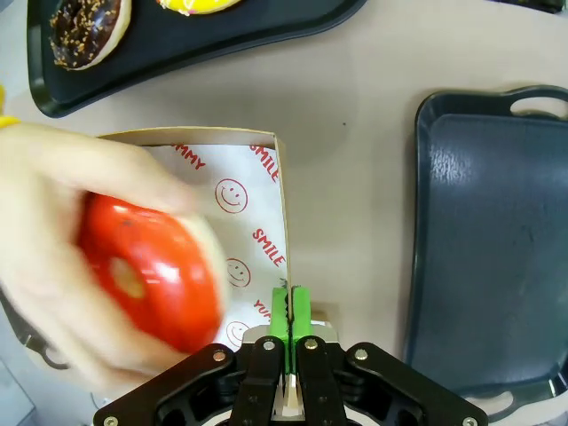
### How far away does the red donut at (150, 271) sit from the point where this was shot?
Around 14.4 centimetres.

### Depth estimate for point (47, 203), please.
Around 11.5 centimetres.

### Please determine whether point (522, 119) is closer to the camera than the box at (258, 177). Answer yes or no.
No.

